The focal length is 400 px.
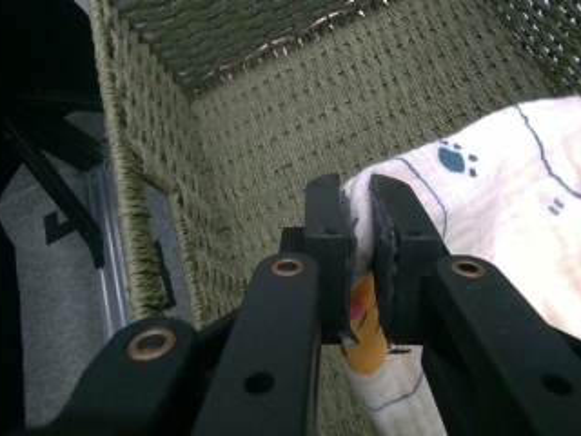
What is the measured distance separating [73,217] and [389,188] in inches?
47.57

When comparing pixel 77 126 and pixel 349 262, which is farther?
pixel 77 126

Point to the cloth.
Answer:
(571,246)

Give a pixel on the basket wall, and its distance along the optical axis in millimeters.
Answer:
(244, 137), 320 millimeters

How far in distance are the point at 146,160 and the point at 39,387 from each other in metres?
1.095

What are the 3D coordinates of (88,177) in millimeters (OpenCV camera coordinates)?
(-603, -123, 1245)

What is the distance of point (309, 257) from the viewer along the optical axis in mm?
84

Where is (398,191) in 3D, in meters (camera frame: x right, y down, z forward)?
(0.029, -0.007, 0.102)

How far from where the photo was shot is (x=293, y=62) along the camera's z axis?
33.0 centimetres

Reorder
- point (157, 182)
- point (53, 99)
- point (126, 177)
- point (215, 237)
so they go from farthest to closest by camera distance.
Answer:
point (53, 99), point (215, 237), point (157, 182), point (126, 177)

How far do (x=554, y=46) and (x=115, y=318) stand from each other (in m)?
1.095

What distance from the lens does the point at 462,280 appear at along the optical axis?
6.9cm

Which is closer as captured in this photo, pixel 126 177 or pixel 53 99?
pixel 126 177

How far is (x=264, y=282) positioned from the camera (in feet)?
0.239

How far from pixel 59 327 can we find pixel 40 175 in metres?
0.402

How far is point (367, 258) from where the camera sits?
0.104m

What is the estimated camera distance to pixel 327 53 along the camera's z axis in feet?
1.055

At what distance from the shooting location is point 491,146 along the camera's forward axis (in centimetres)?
12.5

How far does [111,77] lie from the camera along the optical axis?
0.227m
